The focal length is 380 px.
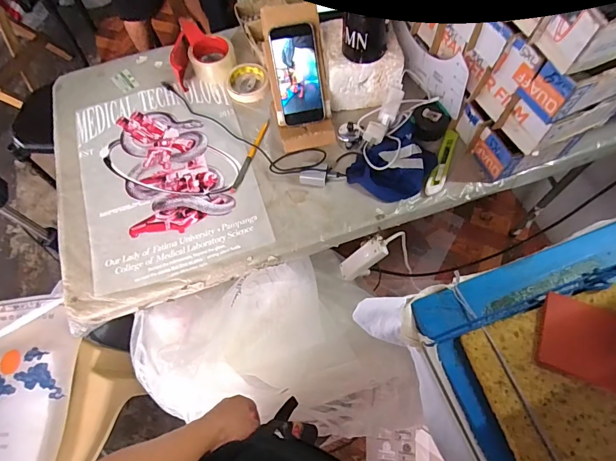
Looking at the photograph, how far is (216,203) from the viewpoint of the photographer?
715 mm

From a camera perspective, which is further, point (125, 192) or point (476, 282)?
point (125, 192)

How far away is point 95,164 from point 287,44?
0.445 meters

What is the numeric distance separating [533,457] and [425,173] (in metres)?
0.463

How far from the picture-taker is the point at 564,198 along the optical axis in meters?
1.197

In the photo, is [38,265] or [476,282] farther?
[38,265]

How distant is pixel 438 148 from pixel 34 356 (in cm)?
101.3

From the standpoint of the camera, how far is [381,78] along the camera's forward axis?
0.732 meters

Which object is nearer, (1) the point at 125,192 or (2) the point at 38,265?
(1) the point at 125,192

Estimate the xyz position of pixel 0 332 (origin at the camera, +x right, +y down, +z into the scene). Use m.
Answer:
(-0.727, 0.240, 0.904)

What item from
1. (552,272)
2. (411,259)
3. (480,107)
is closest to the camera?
(552,272)

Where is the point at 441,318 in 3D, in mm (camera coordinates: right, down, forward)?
(145, 96, 415)

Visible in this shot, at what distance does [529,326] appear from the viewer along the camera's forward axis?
0.397m

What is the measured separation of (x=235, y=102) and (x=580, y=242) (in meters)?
0.672

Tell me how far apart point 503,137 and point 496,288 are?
0.339 meters

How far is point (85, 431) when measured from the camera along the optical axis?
84.0 cm

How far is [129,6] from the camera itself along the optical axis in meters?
1.665

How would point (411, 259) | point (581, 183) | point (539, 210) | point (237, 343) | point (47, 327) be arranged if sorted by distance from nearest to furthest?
point (237, 343) < point (47, 327) < point (581, 183) < point (539, 210) < point (411, 259)

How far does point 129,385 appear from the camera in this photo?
92.9cm

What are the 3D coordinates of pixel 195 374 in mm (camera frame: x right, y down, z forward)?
(-192, 247, 654)

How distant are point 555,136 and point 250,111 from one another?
1.834ft

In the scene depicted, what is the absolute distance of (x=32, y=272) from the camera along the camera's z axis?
1.551m

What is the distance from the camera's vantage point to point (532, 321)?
0.399m
